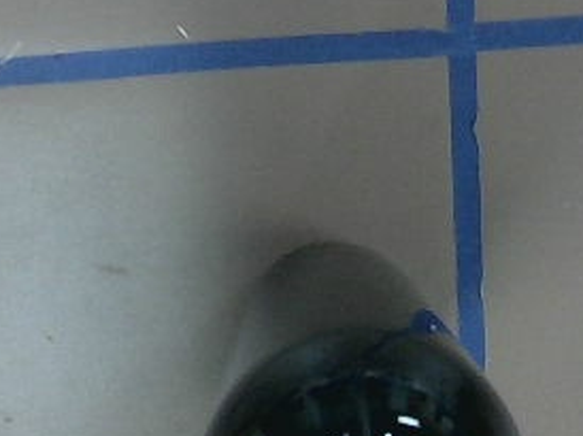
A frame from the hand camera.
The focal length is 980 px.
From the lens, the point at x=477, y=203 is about 35.6cm away.
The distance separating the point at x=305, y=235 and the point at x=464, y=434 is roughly 16.9cm.
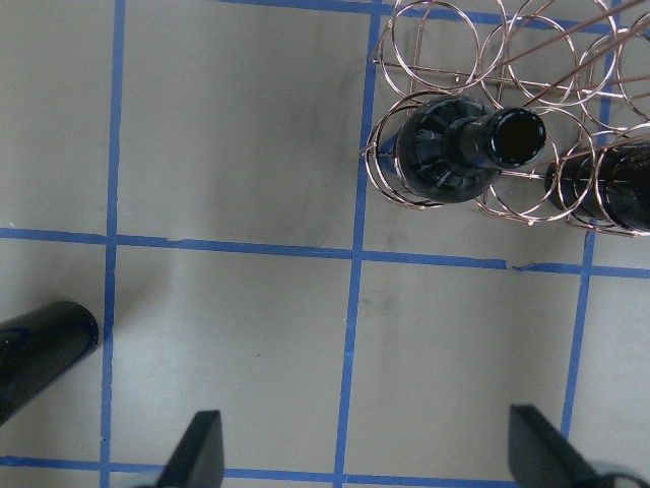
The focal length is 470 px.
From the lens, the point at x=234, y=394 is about 48.5cm away.
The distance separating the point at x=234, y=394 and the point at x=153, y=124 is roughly 28.3cm.
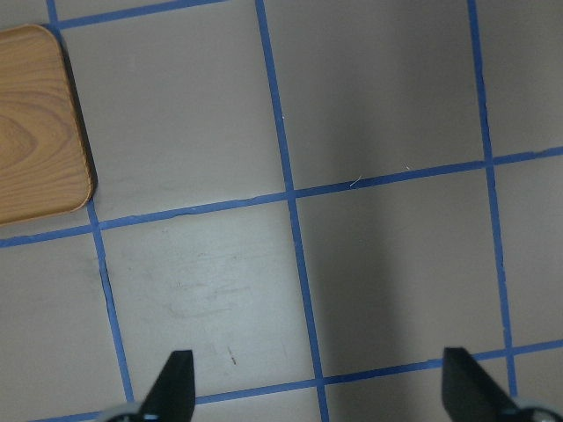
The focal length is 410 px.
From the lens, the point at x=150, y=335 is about 50.9cm away.
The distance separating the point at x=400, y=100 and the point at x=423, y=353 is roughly 31.4cm.
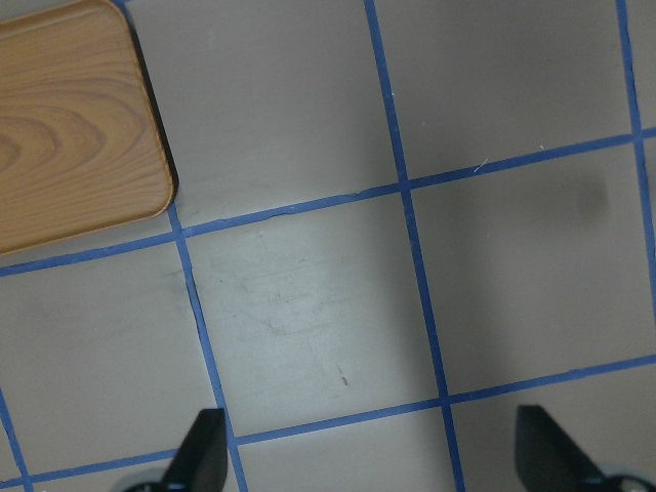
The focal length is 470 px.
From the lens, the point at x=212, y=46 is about 47.4cm away.
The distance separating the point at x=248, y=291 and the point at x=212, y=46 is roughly 25.2cm.
